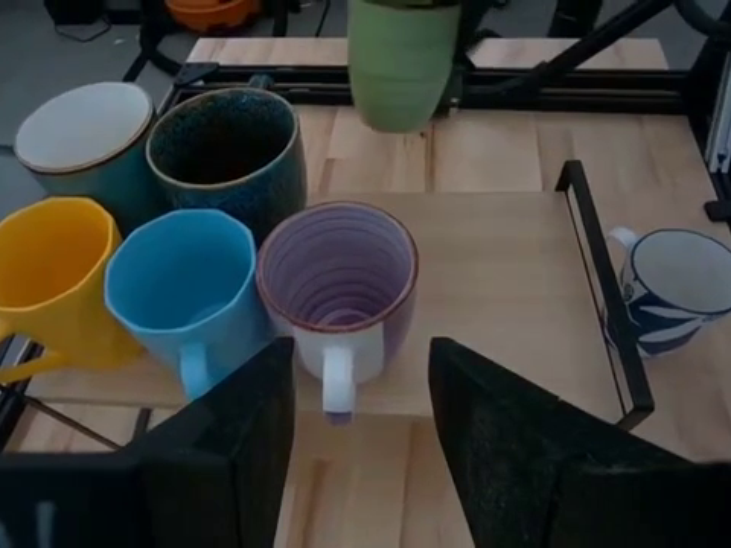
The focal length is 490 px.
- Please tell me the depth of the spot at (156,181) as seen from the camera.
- about 12.8 inches
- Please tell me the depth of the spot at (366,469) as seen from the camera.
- about 17.1 inches
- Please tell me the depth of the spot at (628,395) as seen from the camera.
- about 11.7 inches
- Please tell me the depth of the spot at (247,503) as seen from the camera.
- about 2.5 inches
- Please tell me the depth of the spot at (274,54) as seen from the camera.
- about 32.3 inches
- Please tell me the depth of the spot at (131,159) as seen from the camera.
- about 11.9 inches
